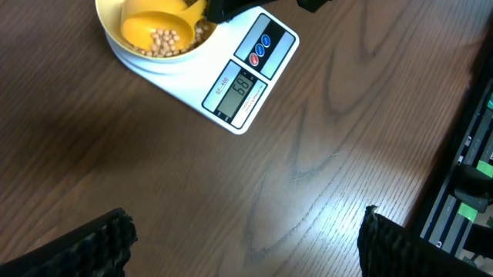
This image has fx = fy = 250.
Query: in gripper frame, up/down to the yellow scoop?
Result: Target offset 7 cm up.
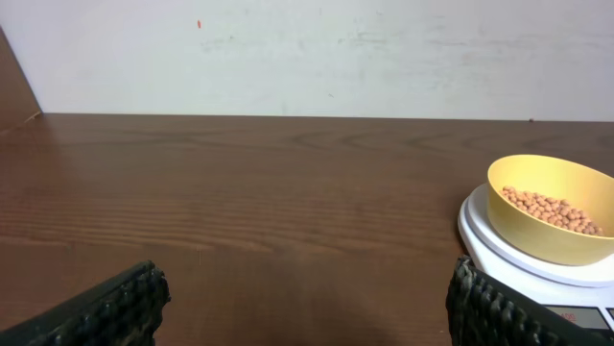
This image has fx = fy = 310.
Query: in gripper frame, up/down to the scale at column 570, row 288?
Result: Target offset 13 cm down.
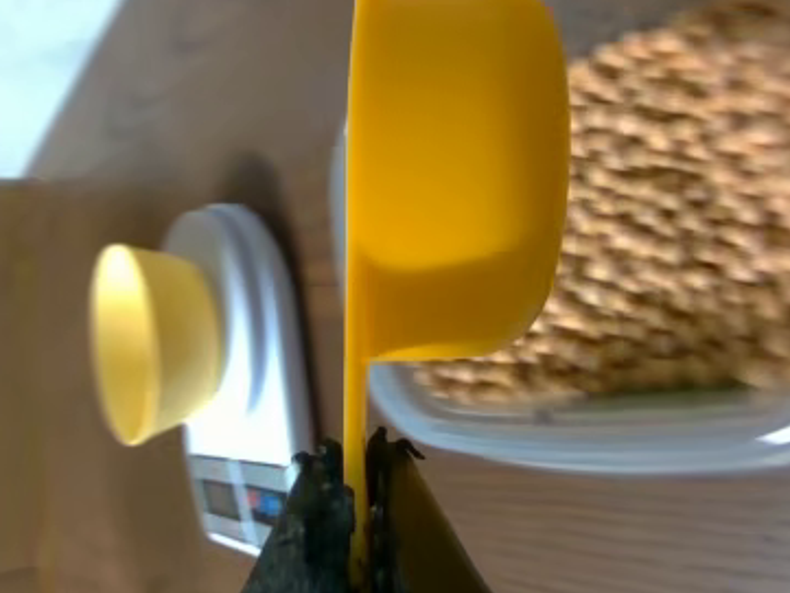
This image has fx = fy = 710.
Query: in gripper frame, up/down to the bright yellow scoop at column 458, row 84?
Result: Target offset 5 cm up.
